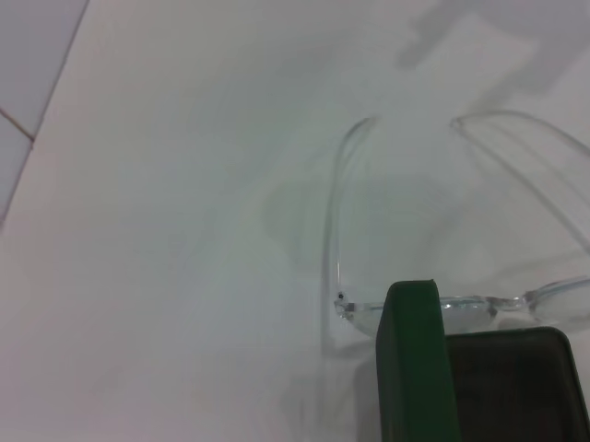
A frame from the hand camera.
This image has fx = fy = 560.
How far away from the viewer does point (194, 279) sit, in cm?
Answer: 33.6 cm
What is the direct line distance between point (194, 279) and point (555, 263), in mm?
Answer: 196 mm
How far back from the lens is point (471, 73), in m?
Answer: 0.349 m
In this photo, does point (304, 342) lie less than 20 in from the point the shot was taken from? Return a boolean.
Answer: true
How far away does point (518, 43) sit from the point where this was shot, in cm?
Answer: 34.9 cm
